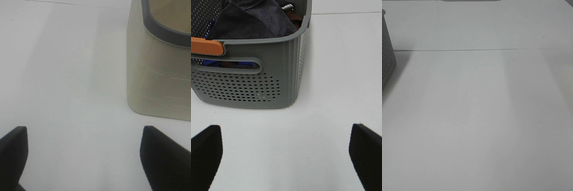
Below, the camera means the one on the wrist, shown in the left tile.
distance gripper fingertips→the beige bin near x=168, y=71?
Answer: 23.6 cm
